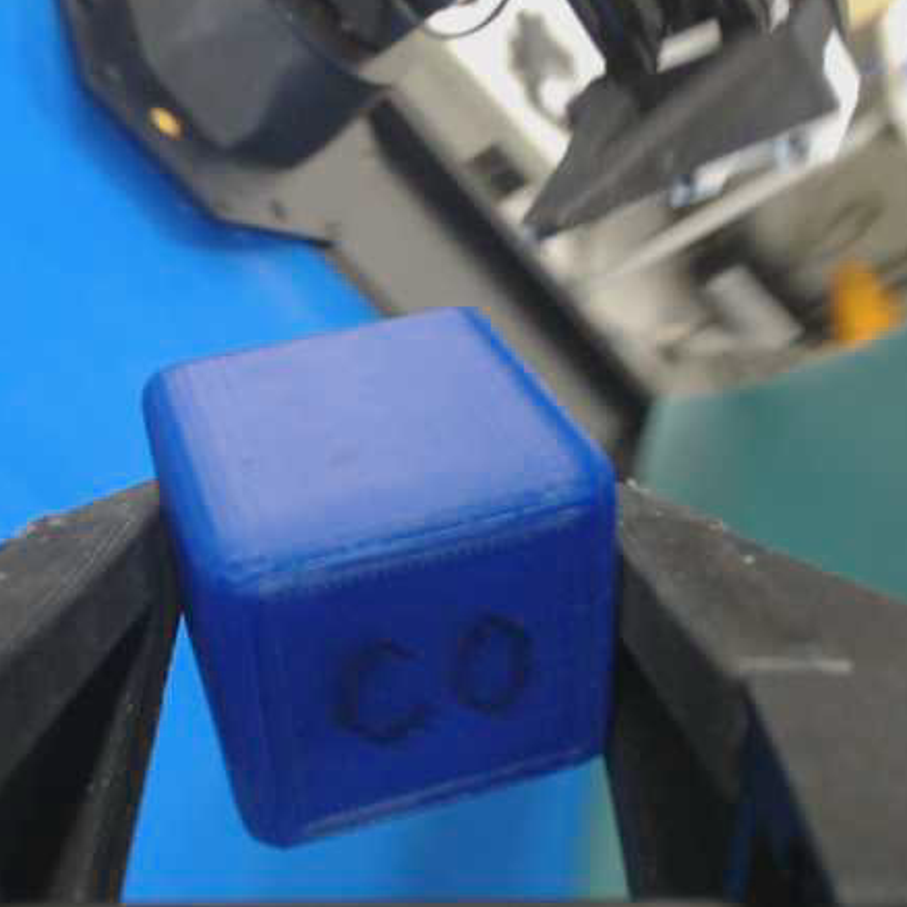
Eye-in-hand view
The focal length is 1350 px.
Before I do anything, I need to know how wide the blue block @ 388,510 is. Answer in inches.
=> Just about 1.6 inches.
